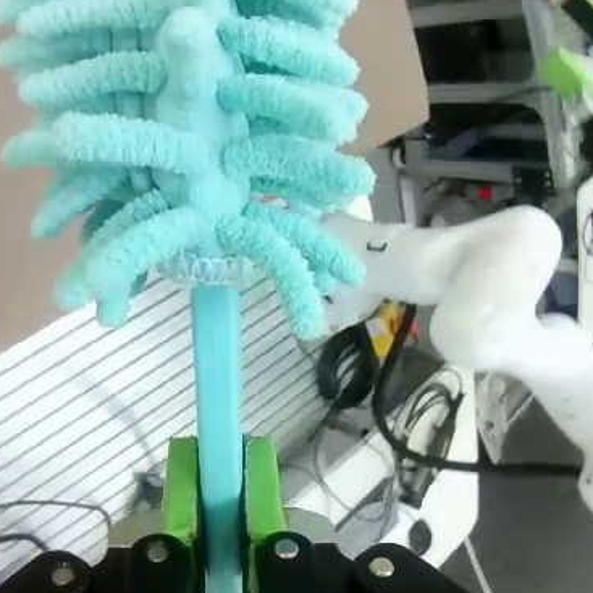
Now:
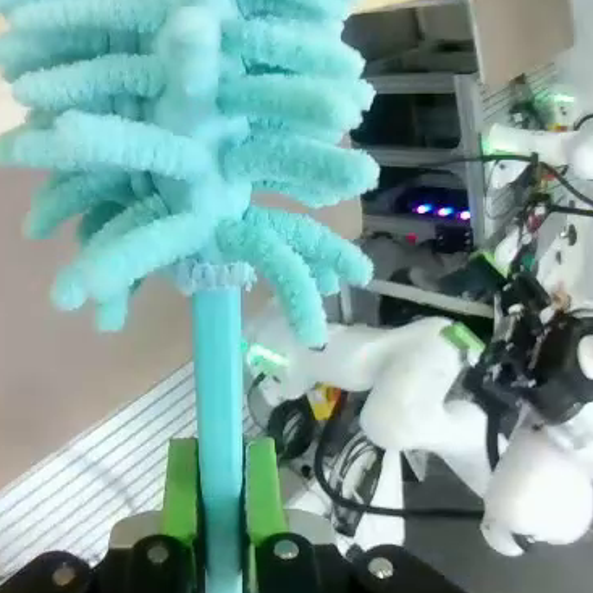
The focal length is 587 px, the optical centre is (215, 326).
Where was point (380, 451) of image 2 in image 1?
[453, 404]
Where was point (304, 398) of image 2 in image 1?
[363, 328]
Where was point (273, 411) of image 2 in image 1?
[327, 342]
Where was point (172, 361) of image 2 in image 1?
hidden
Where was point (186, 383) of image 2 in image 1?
hidden
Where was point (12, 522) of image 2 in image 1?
out of view
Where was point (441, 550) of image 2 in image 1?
[513, 543]
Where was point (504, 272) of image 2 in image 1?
out of view
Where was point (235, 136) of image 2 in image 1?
moved
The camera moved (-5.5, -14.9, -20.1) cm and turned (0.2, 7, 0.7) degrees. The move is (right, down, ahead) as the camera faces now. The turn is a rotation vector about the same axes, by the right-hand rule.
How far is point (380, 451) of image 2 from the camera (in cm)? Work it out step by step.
Match in image 1: (453, 404)
Lens distortion: too large to triangulate
Depth ≈ 140.6 cm
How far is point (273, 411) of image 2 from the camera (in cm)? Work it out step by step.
Match in image 1: (327, 342)
Lens distortion: small
Without the rotation = (327, 342) rotated by (-0.2, -7, -0.7) degrees = (254, 343)
Shift in y = 343 − 411 = -68 px
Pixels from centre = 343 − 326 = 17 px
Depth = (focal length × move down − pixels from centre × move ahead) / shift = (587 × (-14.9) − 17 × (-20.1)) / (-68) = (-8746.3 − (-341.7)) / (-68) = -8404.6 / (-68) = 123.6 cm
